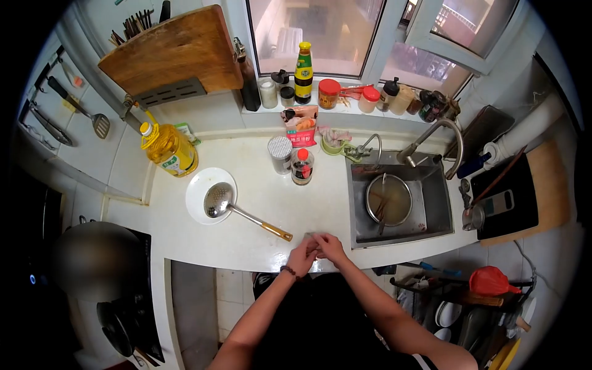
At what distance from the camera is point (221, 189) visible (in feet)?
2.33

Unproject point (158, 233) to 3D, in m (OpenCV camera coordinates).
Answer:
(-0.671, 0.247, 0.687)

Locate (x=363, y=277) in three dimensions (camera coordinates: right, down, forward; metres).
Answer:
(0.166, 0.257, 0.439)

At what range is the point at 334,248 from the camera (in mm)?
534

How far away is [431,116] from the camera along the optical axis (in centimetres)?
68.1

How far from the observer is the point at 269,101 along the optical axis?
0.68m

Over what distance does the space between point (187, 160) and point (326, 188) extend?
23.63 inches

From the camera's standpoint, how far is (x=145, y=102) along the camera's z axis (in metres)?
0.42

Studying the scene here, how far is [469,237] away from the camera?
27.08 inches

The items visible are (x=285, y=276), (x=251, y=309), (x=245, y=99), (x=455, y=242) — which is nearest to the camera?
(x=251, y=309)

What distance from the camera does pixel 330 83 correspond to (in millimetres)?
625

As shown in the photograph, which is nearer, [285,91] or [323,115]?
[285,91]

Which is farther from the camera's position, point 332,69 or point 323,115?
point 332,69

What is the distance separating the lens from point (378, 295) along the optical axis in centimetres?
37.7

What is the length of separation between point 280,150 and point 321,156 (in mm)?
244

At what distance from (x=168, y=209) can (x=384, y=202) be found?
1046mm

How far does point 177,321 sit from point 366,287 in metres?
0.98

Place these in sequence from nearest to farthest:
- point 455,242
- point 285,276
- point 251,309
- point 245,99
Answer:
point 251,309 < point 285,276 < point 245,99 < point 455,242

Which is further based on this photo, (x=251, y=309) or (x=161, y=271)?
(x=161, y=271)

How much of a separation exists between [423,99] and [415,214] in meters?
0.64

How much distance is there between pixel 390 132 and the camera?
78.8 centimetres

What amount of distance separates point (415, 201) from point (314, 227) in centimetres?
67.0

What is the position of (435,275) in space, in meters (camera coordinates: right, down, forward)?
(0.985, 0.695, 0.996)
